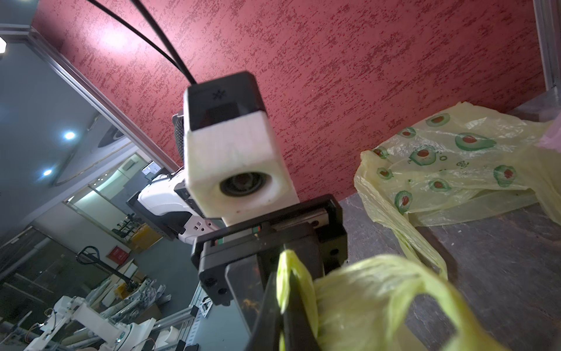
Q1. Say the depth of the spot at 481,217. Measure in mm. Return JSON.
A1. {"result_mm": 374}

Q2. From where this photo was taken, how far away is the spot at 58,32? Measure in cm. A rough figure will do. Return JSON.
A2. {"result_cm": 54}

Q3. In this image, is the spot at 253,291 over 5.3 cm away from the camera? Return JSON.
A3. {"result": true}

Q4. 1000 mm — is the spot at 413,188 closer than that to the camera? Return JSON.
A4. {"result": true}

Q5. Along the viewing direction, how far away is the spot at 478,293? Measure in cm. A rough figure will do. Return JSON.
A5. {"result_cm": 31}

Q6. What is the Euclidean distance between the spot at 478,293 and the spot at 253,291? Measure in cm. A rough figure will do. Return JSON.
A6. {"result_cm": 41}

